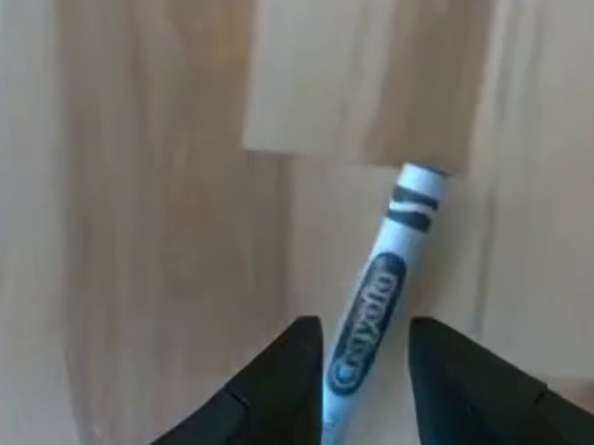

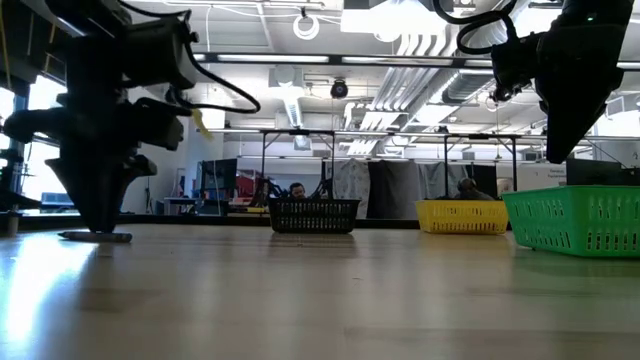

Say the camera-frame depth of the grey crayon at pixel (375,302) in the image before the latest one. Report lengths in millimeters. 111 millimeters
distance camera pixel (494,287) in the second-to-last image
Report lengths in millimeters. 117 millimeters
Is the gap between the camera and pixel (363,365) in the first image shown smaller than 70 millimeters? no
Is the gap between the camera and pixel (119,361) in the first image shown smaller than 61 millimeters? no
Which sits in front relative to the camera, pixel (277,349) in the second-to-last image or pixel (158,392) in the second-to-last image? pixel (277,349) in the second-to-last image
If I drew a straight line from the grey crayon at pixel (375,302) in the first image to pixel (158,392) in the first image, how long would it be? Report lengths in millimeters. 47 millimeters
